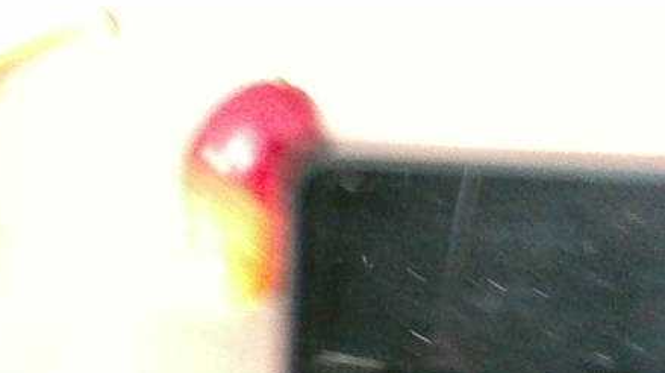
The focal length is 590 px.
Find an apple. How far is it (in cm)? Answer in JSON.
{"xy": [247, 149], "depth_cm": 25.1}
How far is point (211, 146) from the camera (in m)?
0.26
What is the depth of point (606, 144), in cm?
28.0
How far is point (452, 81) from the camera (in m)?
0.28
